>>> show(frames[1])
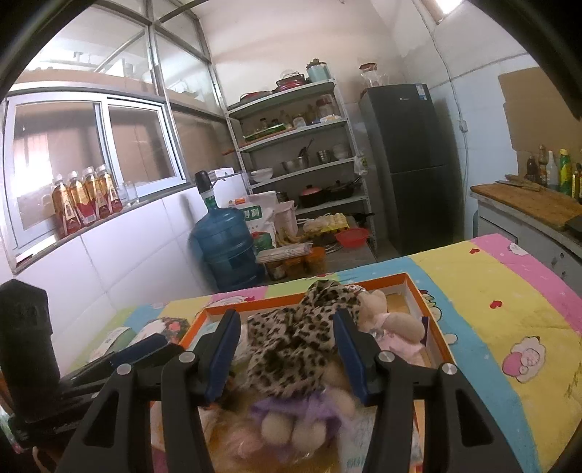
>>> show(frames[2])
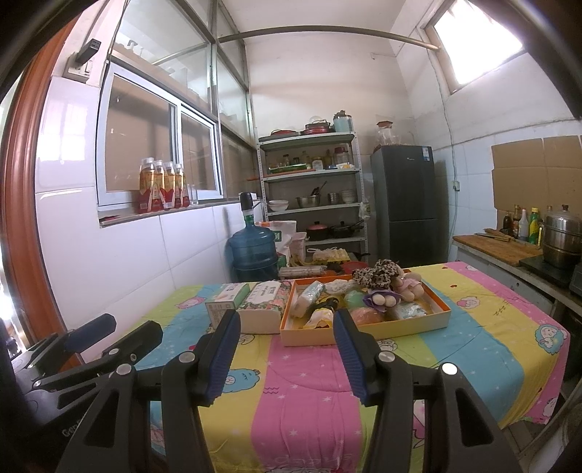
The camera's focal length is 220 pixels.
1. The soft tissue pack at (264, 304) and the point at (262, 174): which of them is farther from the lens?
point at (262, 174)
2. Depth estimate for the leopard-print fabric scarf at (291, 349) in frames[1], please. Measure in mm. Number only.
139
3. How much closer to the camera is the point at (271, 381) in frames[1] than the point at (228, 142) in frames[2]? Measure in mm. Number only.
1627
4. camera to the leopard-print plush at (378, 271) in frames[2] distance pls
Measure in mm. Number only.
399
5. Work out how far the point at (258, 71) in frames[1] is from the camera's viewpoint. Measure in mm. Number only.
1730
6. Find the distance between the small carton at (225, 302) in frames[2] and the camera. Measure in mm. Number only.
409
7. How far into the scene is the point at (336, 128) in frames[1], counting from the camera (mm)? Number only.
1902
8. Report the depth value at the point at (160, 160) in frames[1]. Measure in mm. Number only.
1022
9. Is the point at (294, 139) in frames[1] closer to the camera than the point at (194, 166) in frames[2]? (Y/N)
N
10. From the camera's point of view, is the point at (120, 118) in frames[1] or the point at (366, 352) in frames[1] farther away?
point at (120, 118) in frames[1]
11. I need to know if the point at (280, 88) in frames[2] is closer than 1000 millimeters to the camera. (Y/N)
N
